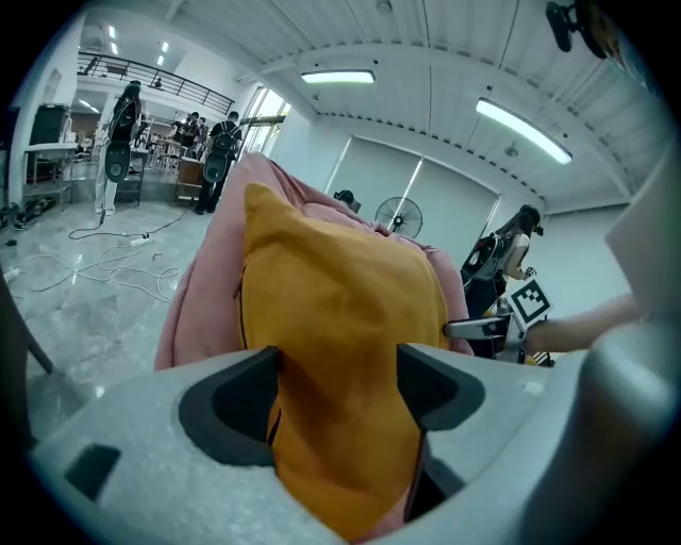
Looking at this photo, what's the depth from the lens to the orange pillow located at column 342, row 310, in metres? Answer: Approximately 0.115 metres
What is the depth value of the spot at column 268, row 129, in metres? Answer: Approximately 4.117 metres
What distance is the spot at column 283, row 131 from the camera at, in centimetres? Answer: Approximately 375.9 centimetres
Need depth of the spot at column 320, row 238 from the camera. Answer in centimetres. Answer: Approximately 11.8 centimetres
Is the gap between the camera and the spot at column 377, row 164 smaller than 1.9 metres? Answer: Nope
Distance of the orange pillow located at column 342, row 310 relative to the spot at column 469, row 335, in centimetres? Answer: Approximately 23.3 centimetres
